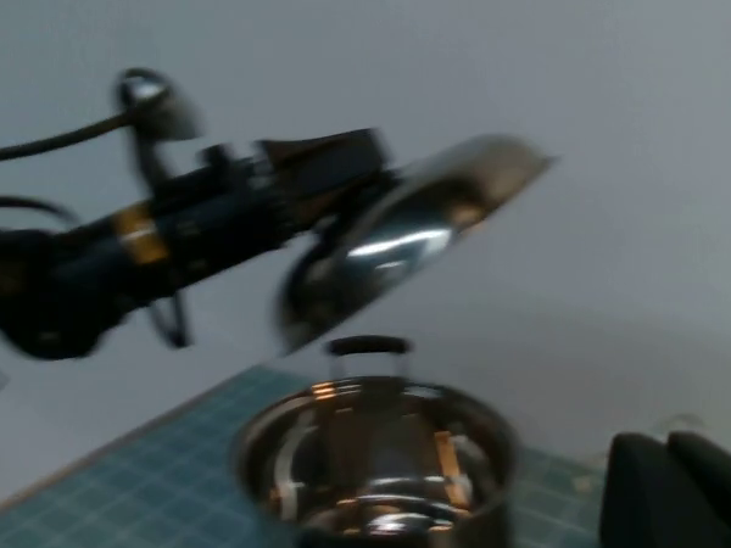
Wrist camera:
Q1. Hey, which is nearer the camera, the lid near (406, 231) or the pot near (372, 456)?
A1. The lid

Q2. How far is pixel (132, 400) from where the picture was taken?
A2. Around 0.916 m

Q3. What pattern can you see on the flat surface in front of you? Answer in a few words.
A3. A grid of pale lines

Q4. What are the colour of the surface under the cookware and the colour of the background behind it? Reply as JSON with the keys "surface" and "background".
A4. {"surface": "blue-green", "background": "pale grey"}

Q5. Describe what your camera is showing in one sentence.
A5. A dark robot arm holds a shiny metal lid tilted above an open metal pot, with a plain pale wall behind.

